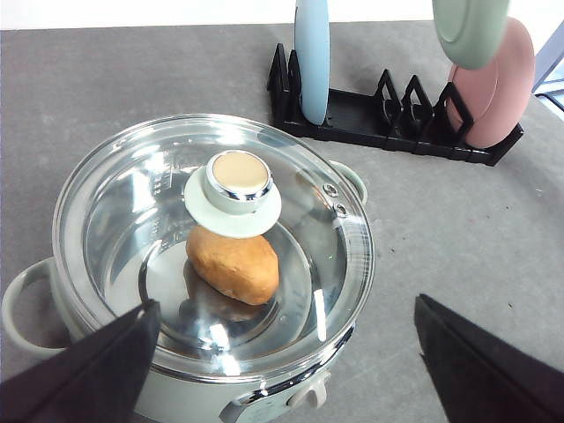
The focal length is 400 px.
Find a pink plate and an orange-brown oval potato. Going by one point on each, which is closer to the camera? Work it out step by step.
Pink plate: at (495, 85), depth ≈ 58.6 cm
Orange-brown oval potato: at (232, 264), depth ≈ 33.8 cm
Depths: 33.8 < 58.6
Answer: orange-brown oval potato
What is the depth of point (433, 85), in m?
0.836
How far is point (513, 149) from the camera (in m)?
0.770
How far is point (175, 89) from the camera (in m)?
0.617
